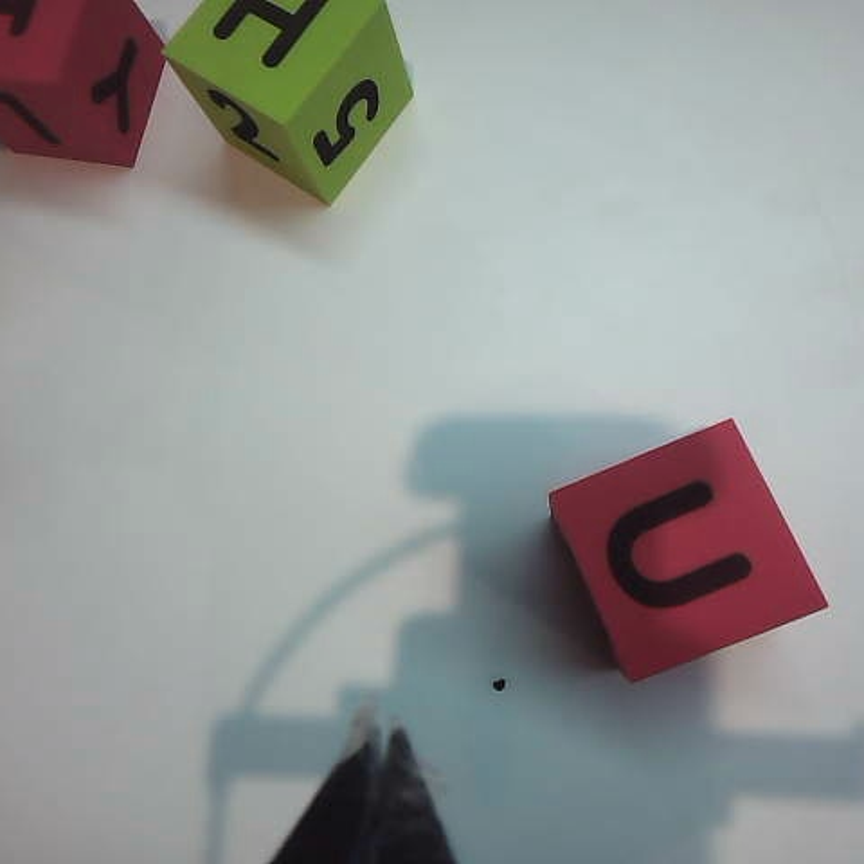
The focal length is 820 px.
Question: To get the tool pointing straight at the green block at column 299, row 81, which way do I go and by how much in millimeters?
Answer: left: 42, then up: 42

